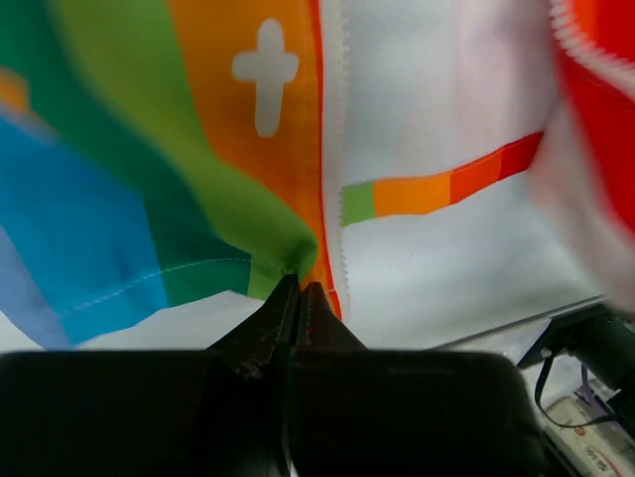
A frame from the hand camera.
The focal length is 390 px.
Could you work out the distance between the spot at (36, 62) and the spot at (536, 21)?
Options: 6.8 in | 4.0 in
6.8 in
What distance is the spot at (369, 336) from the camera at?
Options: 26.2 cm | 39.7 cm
26.2 cm
